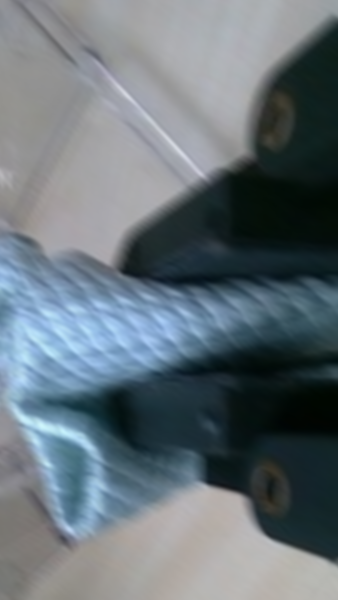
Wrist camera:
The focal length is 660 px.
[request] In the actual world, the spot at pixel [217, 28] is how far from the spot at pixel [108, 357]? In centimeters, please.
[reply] 12.8 centimetres
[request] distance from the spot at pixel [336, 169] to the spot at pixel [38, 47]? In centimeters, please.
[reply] 18.4 centimetres
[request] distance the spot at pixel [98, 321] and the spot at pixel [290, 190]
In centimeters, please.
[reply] 2.9 centimetres
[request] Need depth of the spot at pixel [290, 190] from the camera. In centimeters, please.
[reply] 7.7 centimetres
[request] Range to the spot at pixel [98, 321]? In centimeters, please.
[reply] 8.8 centimetres
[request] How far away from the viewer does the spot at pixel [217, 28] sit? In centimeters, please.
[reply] 18.9 centimetres
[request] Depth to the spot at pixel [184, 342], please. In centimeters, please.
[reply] 8.8 centimetres
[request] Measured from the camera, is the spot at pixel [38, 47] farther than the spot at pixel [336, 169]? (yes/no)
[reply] Yes
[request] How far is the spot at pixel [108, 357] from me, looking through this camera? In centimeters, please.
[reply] 9.0 centimetres
